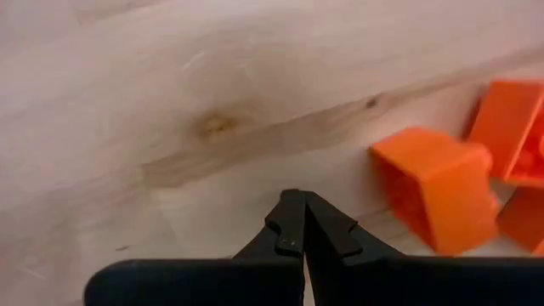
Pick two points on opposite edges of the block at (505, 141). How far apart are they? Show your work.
True size ≈ 3.5 cm
Opposite edges: (505, 81), (505, 181)
Apparent size = 181 - 81 = 100 px
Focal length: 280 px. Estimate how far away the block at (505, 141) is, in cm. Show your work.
Depth = focal length · true size / apparent size = 280 · 3.5 / 100 = 9.8 cm
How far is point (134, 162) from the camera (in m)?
0.091
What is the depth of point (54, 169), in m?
0.089
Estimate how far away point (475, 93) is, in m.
0.096
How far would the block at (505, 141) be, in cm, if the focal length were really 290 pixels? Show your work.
Depth = focal length · true size / apparent size = 290 · 3.5 / 100 = 10.2 cm
